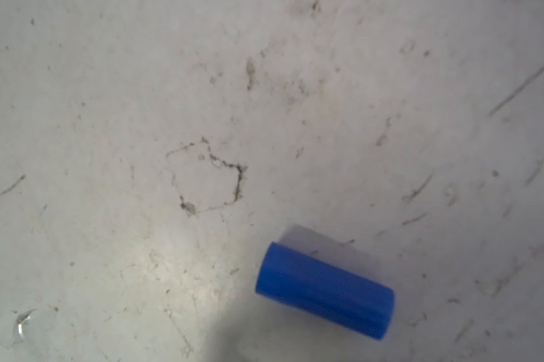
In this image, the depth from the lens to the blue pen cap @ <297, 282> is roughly 3 in.
